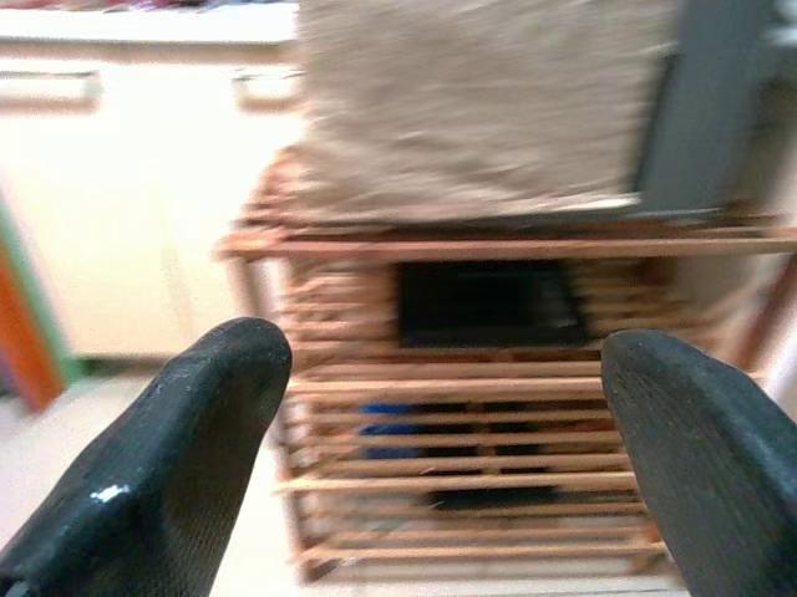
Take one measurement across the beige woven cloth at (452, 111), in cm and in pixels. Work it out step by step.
Physical size ≈ 29.4 cm
Endpoints: (308, 111), (649, 111)
Size in pixels = 649 - 308 = 341 px
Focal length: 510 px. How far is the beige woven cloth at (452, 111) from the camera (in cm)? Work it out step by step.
Distance from the camera = focal length · physical size / size in pixels = 510 · 29.4 / 341 = 44.0 cm
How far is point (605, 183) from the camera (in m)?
0.468
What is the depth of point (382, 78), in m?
0.412
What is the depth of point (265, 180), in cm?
71.6
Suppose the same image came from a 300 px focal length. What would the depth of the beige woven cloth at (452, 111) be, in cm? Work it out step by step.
Distance from the camera = focal length · physical size / size in pixels = 300 · 29.4 / 341 = 25.9 cm
